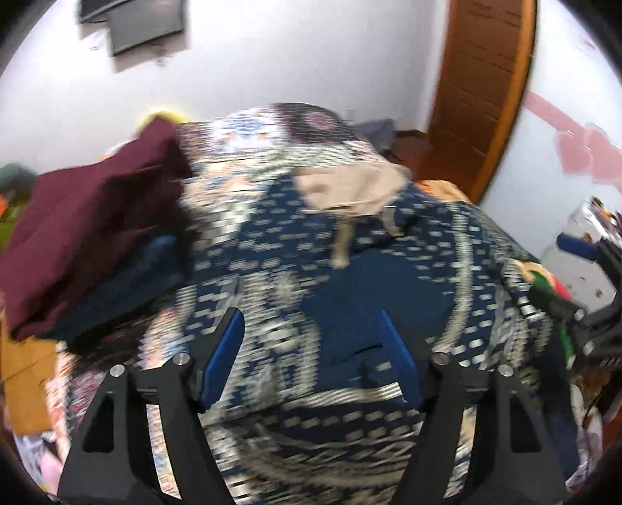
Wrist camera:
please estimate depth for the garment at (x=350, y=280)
roughly 0.292 meters
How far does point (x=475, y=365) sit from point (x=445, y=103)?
roughly 2.093 meters
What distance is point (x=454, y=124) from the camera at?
roughly 1.505 meters
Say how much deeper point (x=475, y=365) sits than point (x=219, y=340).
roughly 0.086 meters
